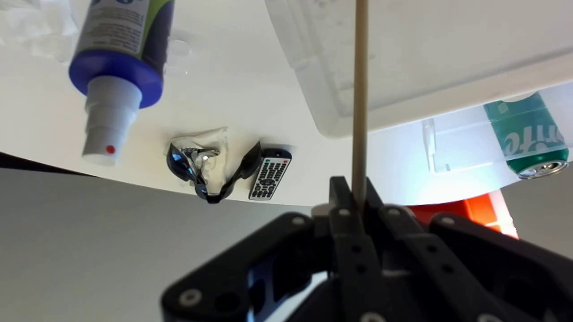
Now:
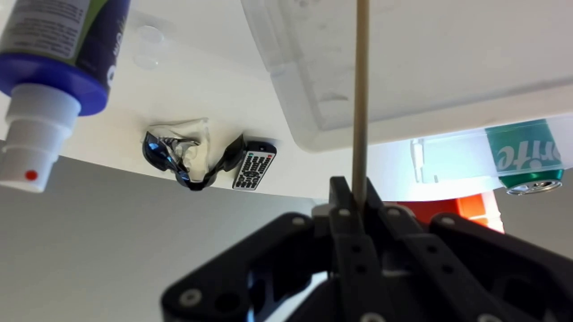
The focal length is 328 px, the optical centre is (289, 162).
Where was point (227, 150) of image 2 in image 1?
[245, 158]
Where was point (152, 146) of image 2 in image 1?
[175, 157]
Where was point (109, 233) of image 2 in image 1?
[123, 259]
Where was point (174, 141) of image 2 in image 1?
[195, 152]
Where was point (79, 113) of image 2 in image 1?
[141, 103]
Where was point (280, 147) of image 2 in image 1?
[294, 153]
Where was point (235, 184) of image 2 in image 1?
[251, 194]
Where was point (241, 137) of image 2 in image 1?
[258, 144]
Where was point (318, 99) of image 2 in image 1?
[338, 88]
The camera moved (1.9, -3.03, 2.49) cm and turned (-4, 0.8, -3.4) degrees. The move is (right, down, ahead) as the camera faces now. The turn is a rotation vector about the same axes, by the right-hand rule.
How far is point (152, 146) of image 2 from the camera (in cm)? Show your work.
Same point in image 1: (175, 157)
Lens distortion: small
Corrected for the turn = (175, 157) rotated by (4, -0.8, 3.4) degrees = (171, 127)
Shift in x = 171 − 152 = 19 px
Pixels from centre = 171 − 289 = -118 px
Depth = (focal length × move right − pixels from centre × move ahead) ÷ shift = (328 × 1.9 − (-118) × 2.49) ÷ 19 = (623.2 − (-293.82)) ÷ 19 = 917.02 ÷ 19 = 48.3 cm
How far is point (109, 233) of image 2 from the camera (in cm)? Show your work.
Same point in image 1: (123, 259)
Lens distortion: small
Corrected for the turn = (123, 259) rotated by (4, -0.8, 3.4) degrees = (115, 225)
Shift in y = 225 − 233 = -8 px, too small to triangulate
Depth by eye ≈ 159.9 cm
